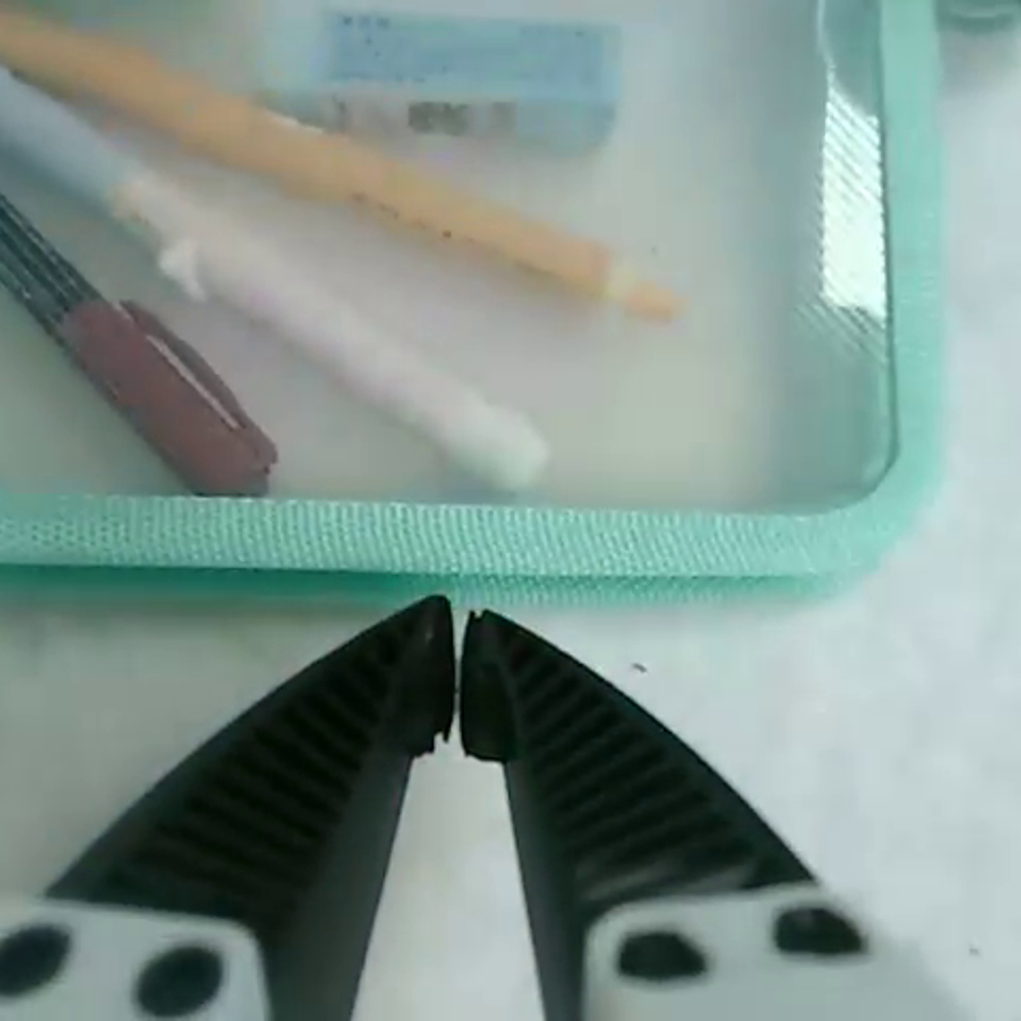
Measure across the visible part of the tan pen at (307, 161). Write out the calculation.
Physical size ~ 1.2 cm
Endpoints: (295, 190), (320, 132)
Size in the image = sqrt((320 - 295)**2 + (190 - 132)**2) = 63 px
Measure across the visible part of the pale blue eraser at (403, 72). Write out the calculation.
Physical size ~ 6.7 cm
Endpoints: (260, 62), (620, 89)
Size in the image = sqrt((620 - 260)**2 + (89 - 62)**2) = 361 px
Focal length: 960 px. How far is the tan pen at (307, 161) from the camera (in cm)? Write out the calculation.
Distance = focal length * physical size / size in the image = 960 * 1.2 / 63 = 18.3 cm
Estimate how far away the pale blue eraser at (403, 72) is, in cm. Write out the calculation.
Distance = focal length * physical size / size in the image = 960 * 6.7 / 361 = 17.8 cm
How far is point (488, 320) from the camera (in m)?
0.172
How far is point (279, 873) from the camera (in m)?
0.088
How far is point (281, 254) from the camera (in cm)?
17.3
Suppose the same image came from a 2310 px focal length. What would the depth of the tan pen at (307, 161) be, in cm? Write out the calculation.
Distance = focal length * physical size / size in the image = 2310 * 1.2 / 63 = 44.0 cm
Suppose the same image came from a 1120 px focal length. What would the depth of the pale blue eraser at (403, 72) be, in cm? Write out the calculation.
Distance = focal length * physical size / size in the image = 1120 * 6.7 / 361 = 20.8 cm
